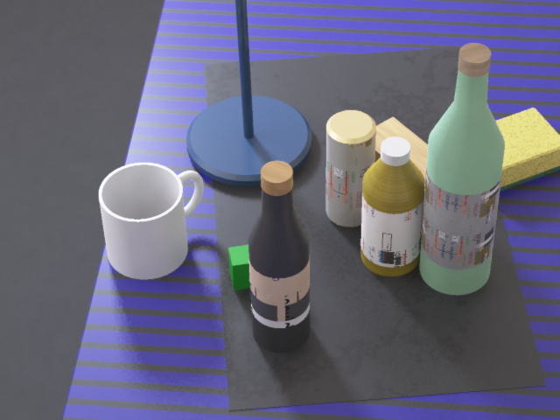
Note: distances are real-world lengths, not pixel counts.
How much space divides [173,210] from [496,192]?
33.6 centimetres

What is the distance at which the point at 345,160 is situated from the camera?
1595 mm

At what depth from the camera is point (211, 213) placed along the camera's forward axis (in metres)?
1.69

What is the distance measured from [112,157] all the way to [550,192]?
1202 mm

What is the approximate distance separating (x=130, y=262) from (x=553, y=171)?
498 mm

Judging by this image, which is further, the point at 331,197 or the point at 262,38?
the point at 262,38

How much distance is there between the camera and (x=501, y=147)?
1479 mm

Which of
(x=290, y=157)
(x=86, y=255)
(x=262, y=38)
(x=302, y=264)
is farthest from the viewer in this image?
(x=86, y=255)

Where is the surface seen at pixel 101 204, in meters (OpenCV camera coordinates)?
(-0.187, -0.006, 1.579)

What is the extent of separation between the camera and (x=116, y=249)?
5.264ft

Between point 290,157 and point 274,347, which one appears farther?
point 290,157

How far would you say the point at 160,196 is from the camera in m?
1.65

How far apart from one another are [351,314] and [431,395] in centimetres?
13.2

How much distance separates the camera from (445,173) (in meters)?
1.48

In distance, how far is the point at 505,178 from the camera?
1.69 m

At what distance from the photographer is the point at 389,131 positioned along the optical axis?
1.67 meters

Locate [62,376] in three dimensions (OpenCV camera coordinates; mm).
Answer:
(-345, 265, 2383)

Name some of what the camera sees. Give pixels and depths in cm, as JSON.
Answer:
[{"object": "can", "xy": [348, 164], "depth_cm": 159.9}, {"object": "bottle", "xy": [392, 211], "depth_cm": 154.8}]
